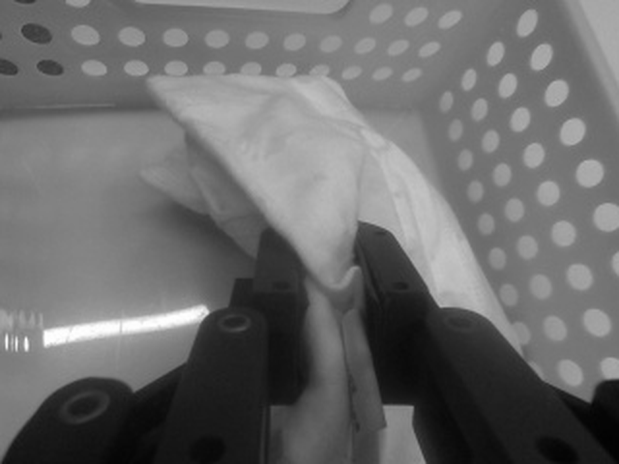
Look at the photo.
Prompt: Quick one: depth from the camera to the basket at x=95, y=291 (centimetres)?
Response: 14.9

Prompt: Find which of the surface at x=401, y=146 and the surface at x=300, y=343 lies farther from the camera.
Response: surface at x=401, y=146

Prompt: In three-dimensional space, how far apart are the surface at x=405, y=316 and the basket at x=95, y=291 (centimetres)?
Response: 12.0

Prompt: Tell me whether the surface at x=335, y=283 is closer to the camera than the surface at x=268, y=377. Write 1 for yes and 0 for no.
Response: 0

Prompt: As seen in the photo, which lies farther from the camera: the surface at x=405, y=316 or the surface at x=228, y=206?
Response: surface at x=228, y=206

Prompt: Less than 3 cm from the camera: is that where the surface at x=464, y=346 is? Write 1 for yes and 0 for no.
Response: 0

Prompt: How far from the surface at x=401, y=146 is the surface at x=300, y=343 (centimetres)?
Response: 14.6

